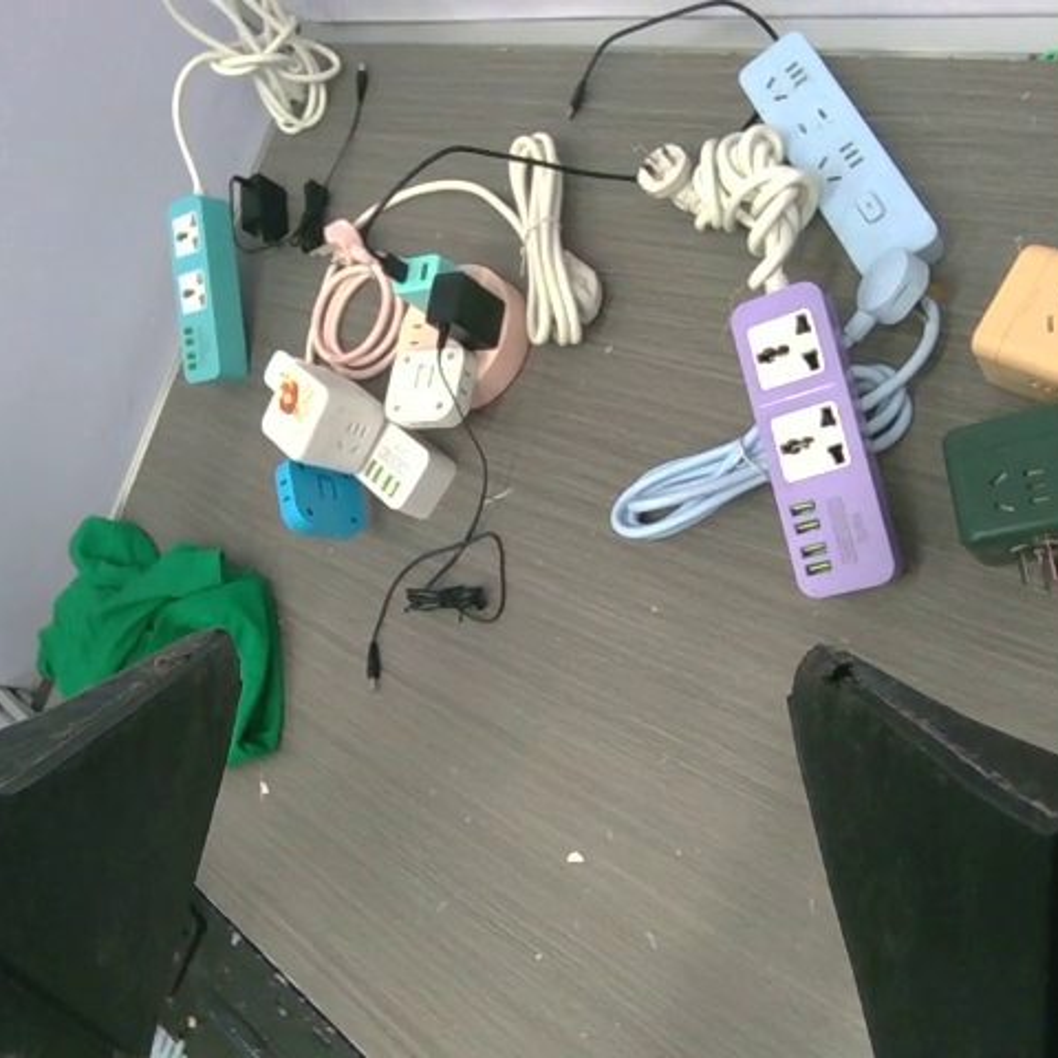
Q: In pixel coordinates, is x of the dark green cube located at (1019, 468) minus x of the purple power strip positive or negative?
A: positive
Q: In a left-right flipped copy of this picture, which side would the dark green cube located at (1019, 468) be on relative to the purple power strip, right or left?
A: left
